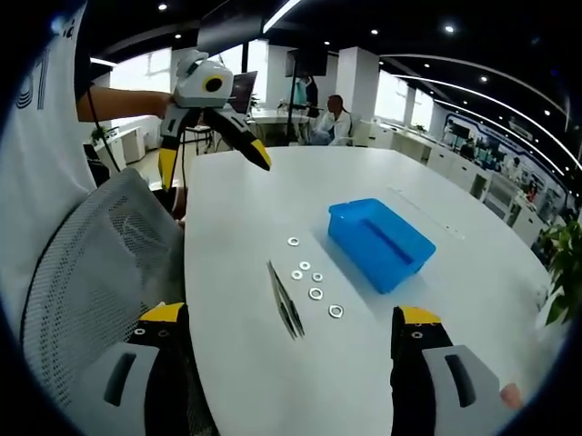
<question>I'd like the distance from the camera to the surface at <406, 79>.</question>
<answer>about 367.9 cm</answer>
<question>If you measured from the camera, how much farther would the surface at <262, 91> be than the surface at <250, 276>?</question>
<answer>about 307.8 cm</answer>
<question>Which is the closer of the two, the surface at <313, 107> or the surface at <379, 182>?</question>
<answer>the surface at <379, 182></answer>
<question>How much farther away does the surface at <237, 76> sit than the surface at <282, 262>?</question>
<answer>about 41.8 cm</answer>
